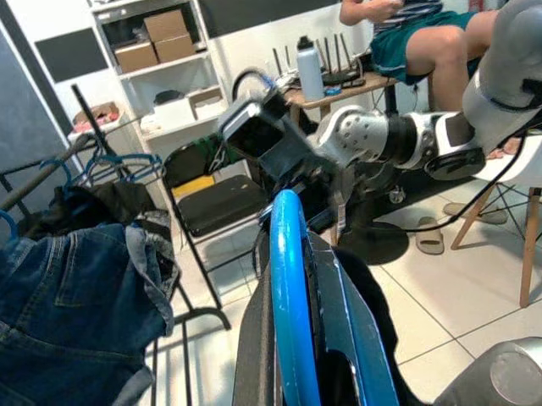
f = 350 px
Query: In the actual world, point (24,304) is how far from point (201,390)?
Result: 86.8 centimeters
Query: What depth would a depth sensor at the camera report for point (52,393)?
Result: 42.3 centimeters
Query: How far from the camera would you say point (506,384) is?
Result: 33.4 centimeters
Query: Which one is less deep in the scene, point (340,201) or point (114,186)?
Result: point (340,201)
